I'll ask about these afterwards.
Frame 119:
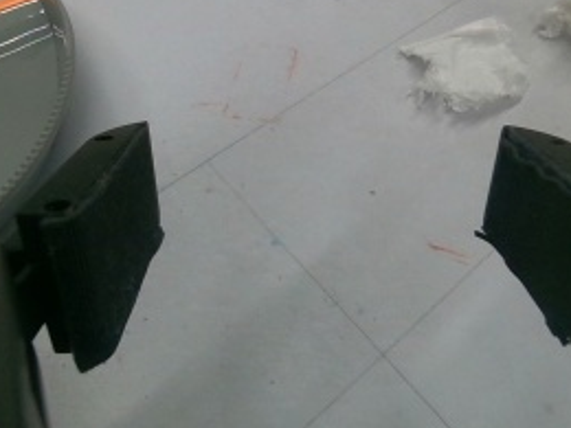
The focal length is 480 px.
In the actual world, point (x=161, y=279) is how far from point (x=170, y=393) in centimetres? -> about 3.6 centimeters
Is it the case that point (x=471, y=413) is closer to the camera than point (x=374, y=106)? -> yes
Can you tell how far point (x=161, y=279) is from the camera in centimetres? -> about 15.8 centimeters
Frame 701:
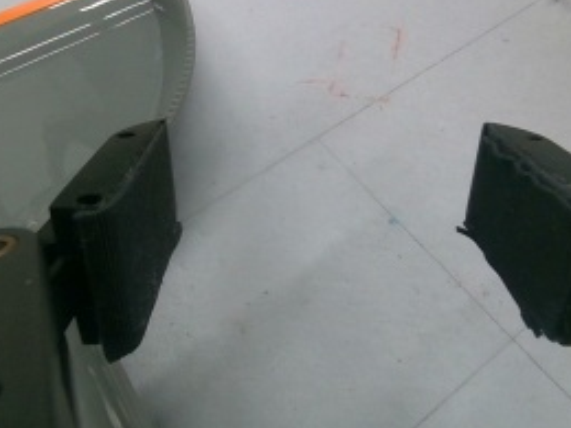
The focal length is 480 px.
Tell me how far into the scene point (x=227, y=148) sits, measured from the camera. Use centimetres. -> about 17.7 centimeters
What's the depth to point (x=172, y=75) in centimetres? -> about 18.5 centimeters
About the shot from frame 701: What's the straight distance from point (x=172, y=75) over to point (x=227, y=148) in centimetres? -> about 3.8 centimeters
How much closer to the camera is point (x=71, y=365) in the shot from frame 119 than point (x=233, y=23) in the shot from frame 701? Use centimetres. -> 6.5 centimeters
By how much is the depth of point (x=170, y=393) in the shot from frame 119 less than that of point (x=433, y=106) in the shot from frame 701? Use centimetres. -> 4.1 centimeters
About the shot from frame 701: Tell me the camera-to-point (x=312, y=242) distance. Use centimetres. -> about 15.7 centimeters
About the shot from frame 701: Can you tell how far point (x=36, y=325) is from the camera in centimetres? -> about 6.3 centimeters
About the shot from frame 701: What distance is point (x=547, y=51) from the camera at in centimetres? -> about 19.1 centimeters
